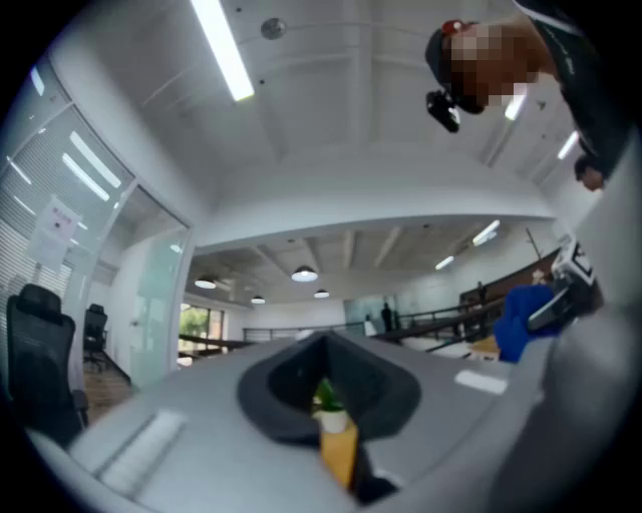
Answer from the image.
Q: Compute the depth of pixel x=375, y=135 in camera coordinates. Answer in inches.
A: 77.8 in.
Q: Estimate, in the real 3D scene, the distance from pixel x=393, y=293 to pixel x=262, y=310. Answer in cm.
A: 583.8 cm.
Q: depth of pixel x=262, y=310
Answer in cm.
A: 624.6 cm.
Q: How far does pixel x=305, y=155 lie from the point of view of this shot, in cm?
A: 222.5 cm.
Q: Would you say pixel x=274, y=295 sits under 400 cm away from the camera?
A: No.
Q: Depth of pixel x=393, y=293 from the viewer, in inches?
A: 242.9 in.
